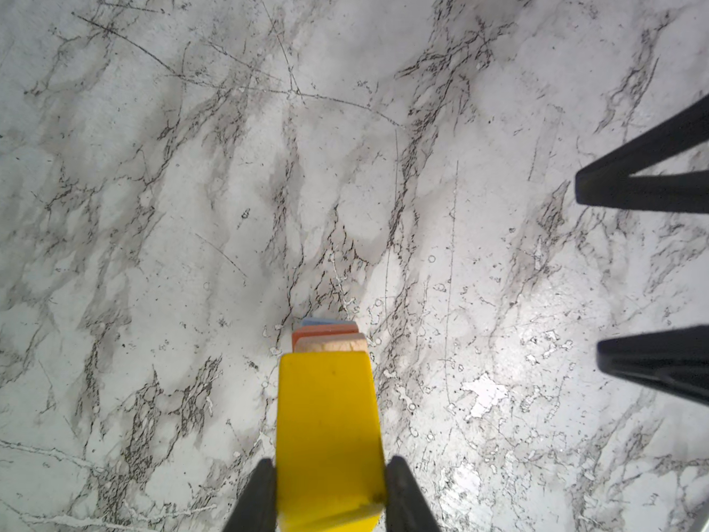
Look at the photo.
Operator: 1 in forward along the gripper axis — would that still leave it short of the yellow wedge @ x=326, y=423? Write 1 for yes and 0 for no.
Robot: 0
